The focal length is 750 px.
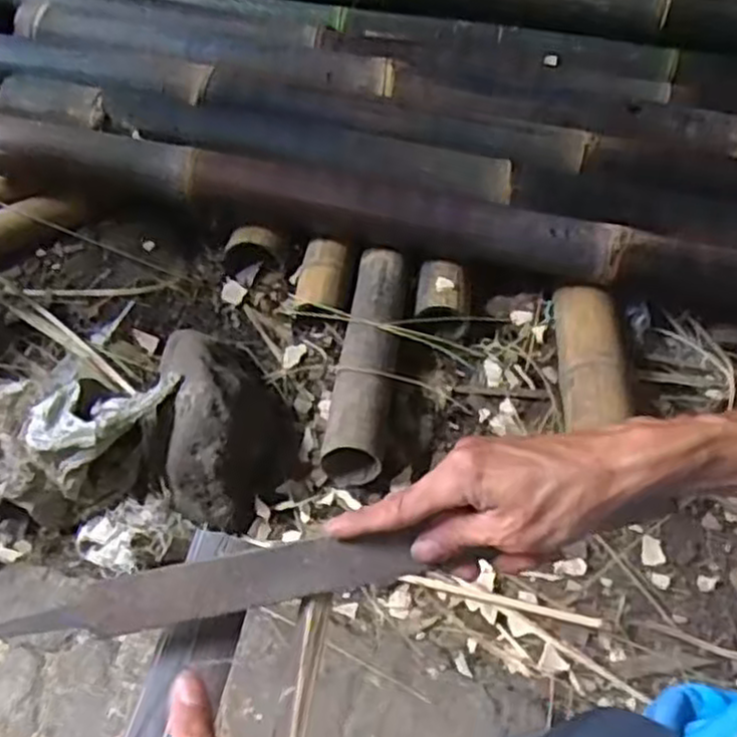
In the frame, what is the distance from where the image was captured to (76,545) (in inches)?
30.71

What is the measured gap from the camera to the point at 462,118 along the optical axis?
3.167 feet

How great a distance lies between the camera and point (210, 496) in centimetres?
73.4

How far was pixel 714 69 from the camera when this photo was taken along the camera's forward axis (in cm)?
105.8

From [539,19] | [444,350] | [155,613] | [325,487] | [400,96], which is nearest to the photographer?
[155,613]

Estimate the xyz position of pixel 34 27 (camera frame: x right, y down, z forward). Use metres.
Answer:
(-0.443, -0.452, 1.001)

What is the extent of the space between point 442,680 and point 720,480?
0.382 meters

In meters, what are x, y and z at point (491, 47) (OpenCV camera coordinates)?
(0.178, -0.463, 1.090)

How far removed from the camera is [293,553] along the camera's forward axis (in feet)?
1.238

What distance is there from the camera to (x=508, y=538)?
1.137ft

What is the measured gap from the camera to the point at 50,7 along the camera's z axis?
1.034 m

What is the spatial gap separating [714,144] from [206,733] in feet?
3.129

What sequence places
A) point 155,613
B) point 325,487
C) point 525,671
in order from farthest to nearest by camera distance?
1. point 325,487
2. point 525,671
3. point 155,613

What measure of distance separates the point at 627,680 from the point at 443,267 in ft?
1.559

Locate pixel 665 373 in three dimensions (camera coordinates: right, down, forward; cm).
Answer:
(35.9, 0.5, 91.4)

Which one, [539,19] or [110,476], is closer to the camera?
[110,476]

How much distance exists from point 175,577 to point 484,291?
0.637 meters

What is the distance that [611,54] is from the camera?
1.081 meters

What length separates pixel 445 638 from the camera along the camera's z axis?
0.687 metres

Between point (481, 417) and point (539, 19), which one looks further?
point (539, 19)

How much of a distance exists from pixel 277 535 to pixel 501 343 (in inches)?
13.77

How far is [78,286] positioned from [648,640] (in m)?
0.732

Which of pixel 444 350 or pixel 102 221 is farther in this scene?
pixel 102 221
